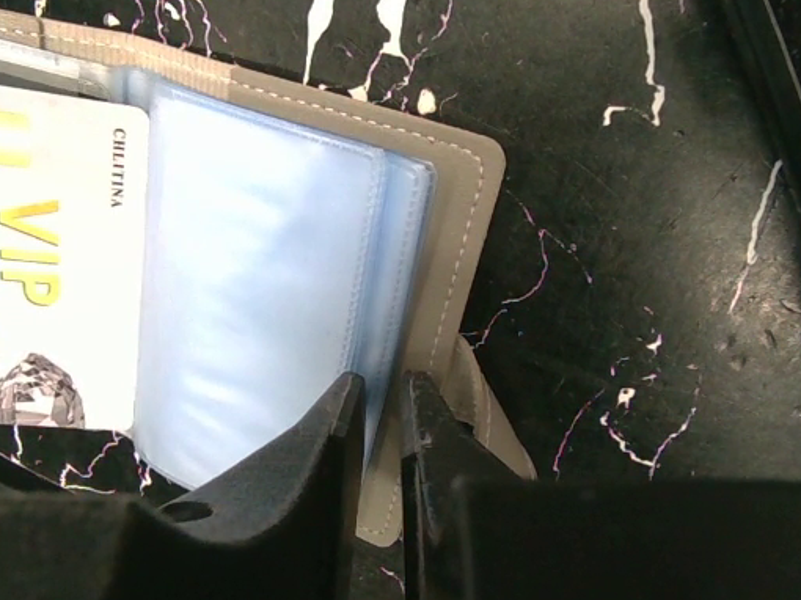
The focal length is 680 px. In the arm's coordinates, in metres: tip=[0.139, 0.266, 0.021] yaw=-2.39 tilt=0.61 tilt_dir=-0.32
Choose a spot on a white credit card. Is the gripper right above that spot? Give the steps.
White credit card: pixel (3, 170)
Going straight down, the gripper lands at: (378, 387)
Offset right in the image ≈ -0.077 m
Offset up in the image ≈ 0.046 m
Image right, in the arm's axes = (cos(yaw), sin(yaw)) = (cos(-2.39), sin(-2.39)) = (-0.731, -0.683)
Image up, in the arm's axes = (-sin(yaw), cos(yaw)) = (0.683, -0.731)
Move = offset right × image right + offset up × image up = -0.077 × (-0.731, -0.683) + 0.046 × (0.683, -0.731) = (0.088, 0.019) m
Target = tip + move = (0.139, 0.266) + (0.088, 0.019) = (0.227, 0.285) m
Length of the move = √(0.088² + 0.019²) = 0.090 m
Lined up (within 0.02 m)? 0.090 ≥ 0.02, so no
